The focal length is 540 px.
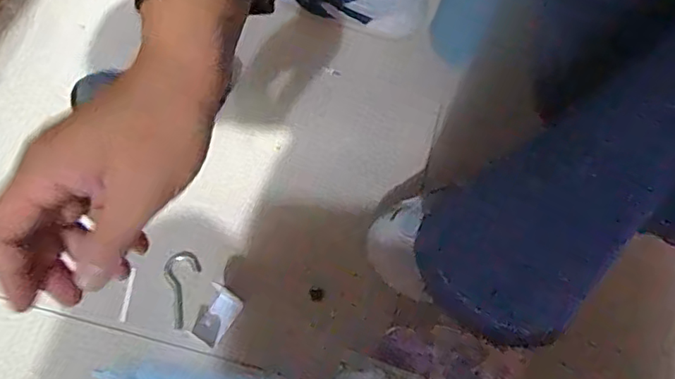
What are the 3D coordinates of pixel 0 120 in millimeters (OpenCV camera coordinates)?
(-351, -75, 587)

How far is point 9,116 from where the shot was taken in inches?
23.24

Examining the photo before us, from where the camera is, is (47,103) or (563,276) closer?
(563,276)

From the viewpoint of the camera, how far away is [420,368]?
46.0 cm

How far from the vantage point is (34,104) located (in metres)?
0.597

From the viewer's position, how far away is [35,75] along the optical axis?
2.002 feet

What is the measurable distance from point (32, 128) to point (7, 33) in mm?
133

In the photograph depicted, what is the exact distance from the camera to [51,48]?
0.625 metres

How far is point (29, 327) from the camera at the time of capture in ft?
1.633

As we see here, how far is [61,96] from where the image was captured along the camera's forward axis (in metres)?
0.606

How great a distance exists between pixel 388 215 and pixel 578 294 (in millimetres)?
180

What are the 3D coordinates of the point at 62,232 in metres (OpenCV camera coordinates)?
(-0.142, 0.021, 0.294)

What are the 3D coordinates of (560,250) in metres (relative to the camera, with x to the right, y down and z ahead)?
(0.153, 0.040, 0.365)

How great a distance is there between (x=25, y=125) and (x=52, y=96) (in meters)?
0.041

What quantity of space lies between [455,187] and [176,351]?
0.899 ft

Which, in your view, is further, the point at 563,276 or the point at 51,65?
the point at 51,65

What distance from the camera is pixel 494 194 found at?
0.418 meters

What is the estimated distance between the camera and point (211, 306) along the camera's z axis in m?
0.496

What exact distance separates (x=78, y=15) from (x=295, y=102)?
11.26 inches

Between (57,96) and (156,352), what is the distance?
0.311 m
